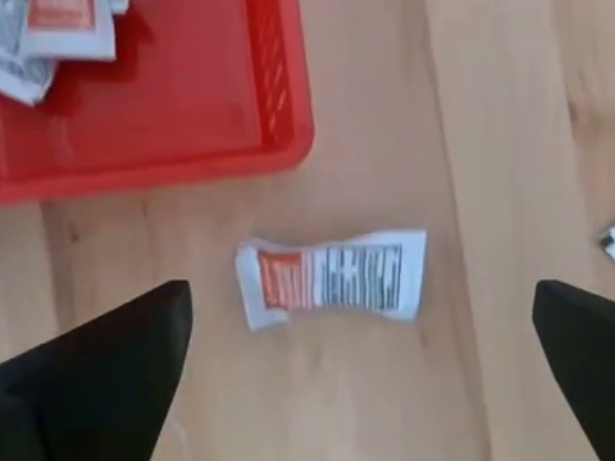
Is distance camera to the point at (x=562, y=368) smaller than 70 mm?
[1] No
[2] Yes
[1]
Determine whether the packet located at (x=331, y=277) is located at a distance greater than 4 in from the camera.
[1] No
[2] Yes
[2]
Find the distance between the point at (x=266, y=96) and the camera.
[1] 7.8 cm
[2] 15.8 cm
[2]
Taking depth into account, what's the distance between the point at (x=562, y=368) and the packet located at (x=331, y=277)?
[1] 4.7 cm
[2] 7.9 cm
[2]
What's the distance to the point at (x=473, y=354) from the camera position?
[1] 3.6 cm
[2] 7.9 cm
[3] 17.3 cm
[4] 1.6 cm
[3]
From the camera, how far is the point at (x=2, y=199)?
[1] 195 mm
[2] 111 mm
[2]
